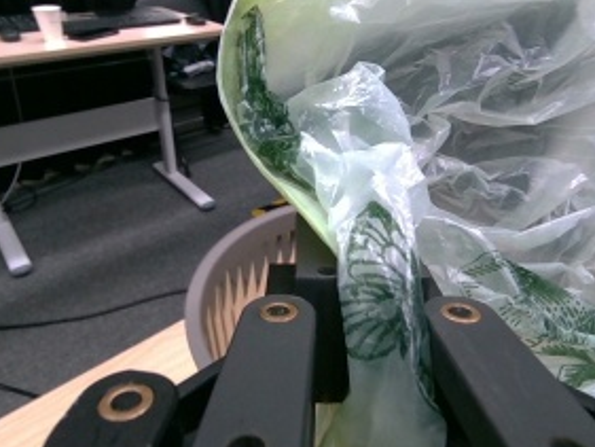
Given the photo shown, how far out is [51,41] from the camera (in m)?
1.395

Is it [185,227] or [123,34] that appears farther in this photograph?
[185,227]

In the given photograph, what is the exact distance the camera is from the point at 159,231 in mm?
1857

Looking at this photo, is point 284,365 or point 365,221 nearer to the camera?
point 284,365

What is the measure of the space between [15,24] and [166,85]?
0.720 m

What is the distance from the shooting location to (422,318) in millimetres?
78

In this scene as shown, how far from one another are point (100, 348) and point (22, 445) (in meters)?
0.980

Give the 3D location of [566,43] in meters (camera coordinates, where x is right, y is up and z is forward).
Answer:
(0.106, 0.071, 0.178)

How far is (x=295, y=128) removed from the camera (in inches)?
4.51

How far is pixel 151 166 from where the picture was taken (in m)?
2.345

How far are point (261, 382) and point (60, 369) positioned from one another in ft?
4.716

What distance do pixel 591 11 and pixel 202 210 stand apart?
190.4 cm

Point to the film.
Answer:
(377, 314)

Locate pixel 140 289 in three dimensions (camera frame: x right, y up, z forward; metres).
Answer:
(-0.534, -0.223, 1.573)

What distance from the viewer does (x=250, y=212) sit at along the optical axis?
2011 millimetres

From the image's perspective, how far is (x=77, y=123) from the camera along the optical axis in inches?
74.33

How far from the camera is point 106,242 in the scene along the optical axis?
1.787 meters

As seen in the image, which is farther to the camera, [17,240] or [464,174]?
[17,240]
